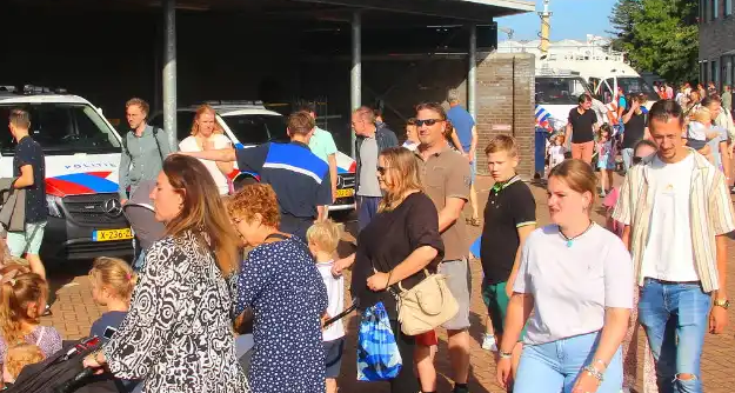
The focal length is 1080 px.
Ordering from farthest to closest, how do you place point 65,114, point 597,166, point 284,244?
point 597,166 > point 65,114 > point 284,244

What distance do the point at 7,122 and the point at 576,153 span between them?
9440mm

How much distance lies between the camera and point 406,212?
5.99 metres

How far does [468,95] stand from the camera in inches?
890

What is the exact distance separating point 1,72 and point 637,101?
11.5 metres

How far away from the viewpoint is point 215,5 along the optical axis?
19.7m

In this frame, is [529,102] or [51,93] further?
[529,102]

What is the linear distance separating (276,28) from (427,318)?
20212 mm

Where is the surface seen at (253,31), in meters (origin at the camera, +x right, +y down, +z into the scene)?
(-2.69, -3.90, 25.14)

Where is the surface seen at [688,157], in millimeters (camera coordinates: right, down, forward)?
(1677, -209, 5692)

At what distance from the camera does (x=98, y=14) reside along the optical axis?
21393 mm

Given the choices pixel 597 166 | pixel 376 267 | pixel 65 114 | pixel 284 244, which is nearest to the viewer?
pixel 284 244

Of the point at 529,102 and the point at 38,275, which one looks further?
the point at 529,102

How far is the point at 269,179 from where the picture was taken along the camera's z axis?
25.3ft

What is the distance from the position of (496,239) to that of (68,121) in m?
7.58

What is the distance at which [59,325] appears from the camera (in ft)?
30.3

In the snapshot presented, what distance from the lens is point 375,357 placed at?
6.02m

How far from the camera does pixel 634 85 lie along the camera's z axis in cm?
3651

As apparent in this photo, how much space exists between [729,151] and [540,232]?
1373cm

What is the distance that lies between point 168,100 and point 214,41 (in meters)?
9.26

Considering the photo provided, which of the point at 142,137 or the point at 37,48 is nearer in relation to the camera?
the point at 142,137

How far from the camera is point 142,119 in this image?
1065cm

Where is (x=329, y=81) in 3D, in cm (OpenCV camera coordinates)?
(-95, -287, 2678)
